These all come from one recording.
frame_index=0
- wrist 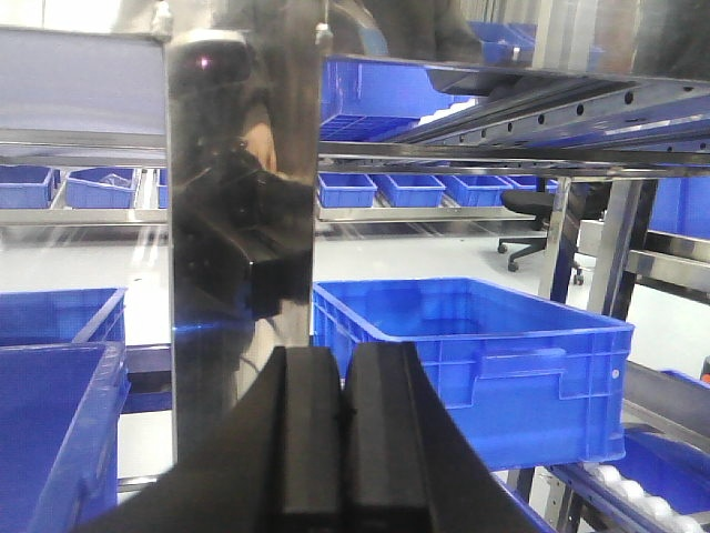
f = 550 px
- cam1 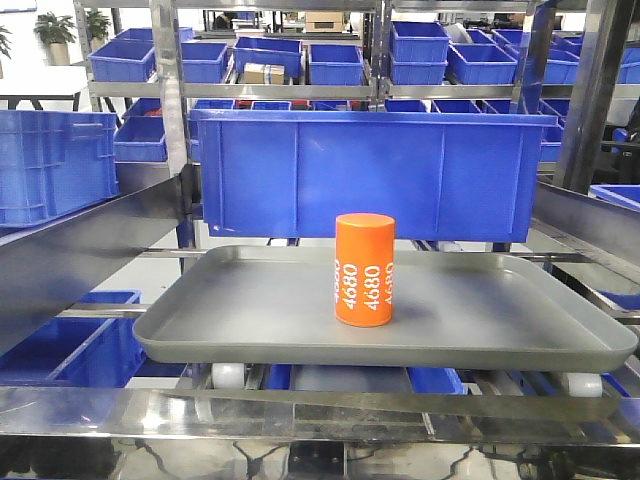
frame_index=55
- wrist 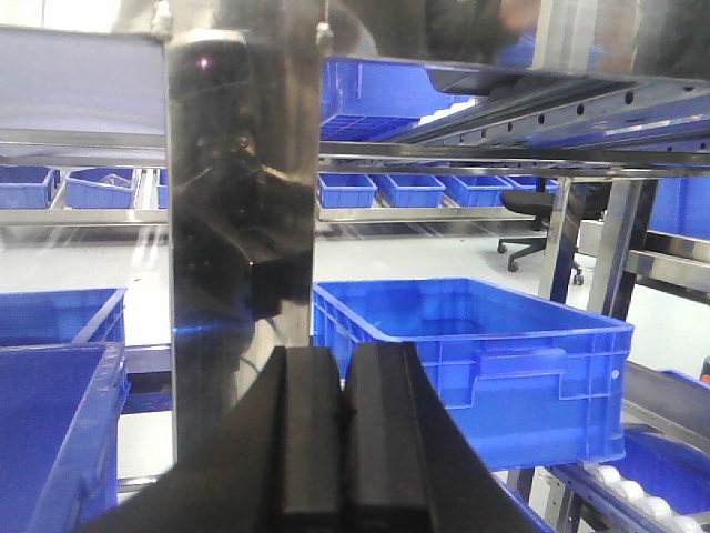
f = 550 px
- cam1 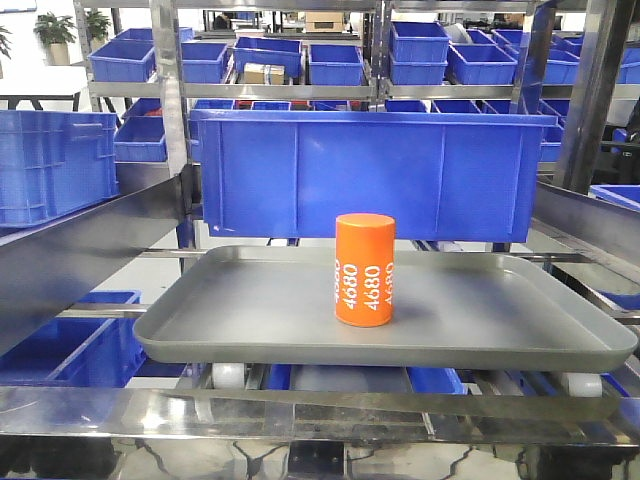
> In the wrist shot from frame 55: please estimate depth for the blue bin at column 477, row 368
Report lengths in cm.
Around 59.6 centimeters.
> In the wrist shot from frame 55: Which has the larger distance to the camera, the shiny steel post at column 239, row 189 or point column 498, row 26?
Probably point column 498, row 26.
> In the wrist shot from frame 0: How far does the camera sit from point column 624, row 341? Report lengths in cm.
64.4 centimeters or so.
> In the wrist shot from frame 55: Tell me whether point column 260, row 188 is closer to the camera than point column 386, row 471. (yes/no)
no
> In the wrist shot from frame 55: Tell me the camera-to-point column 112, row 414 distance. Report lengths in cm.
Approximately 33.3 centimeters.
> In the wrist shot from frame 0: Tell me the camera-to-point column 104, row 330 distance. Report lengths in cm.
61.2 centimeters.
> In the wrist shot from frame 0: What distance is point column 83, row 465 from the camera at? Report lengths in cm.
27.7 centimeters or so.
